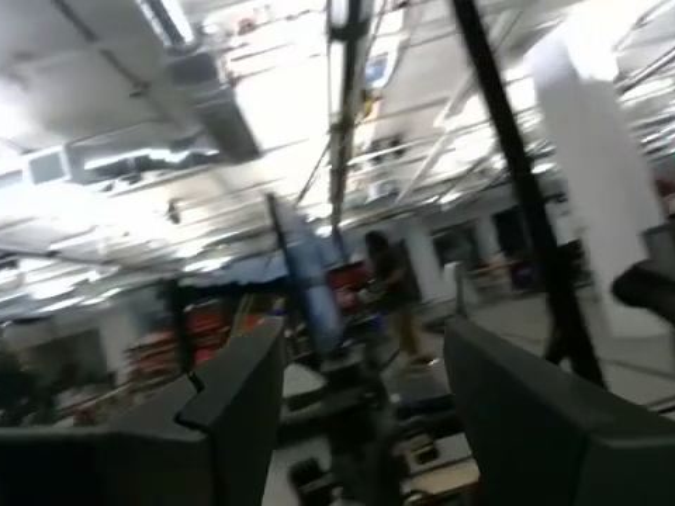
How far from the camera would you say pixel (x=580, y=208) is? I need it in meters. about 3.34 m
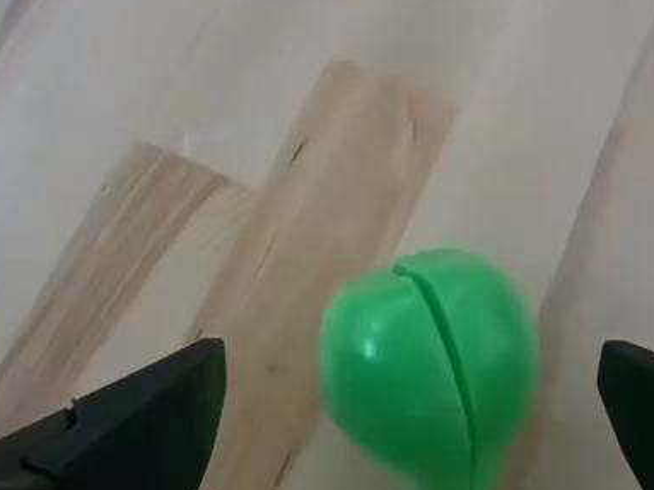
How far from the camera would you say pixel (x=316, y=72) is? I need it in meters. about 0.17 m
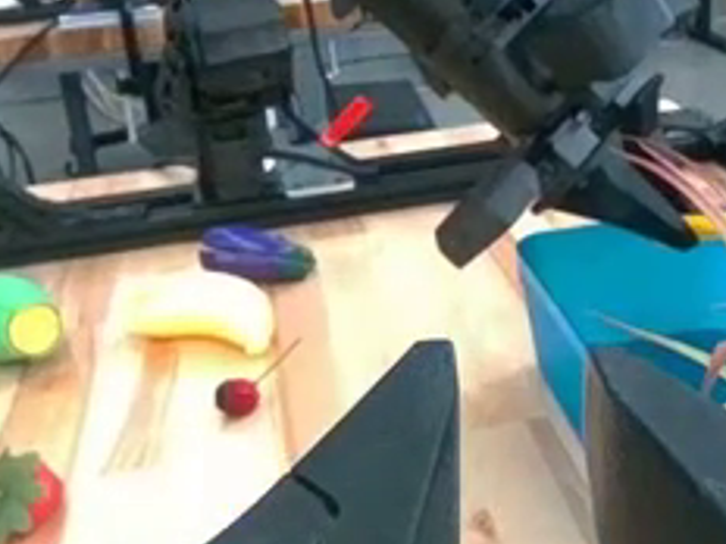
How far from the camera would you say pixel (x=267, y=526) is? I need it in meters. about 0.07 m
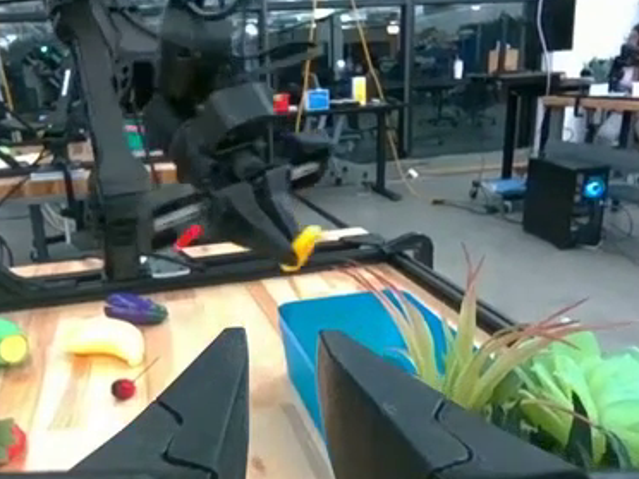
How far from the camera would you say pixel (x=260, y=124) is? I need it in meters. about 0.44 m
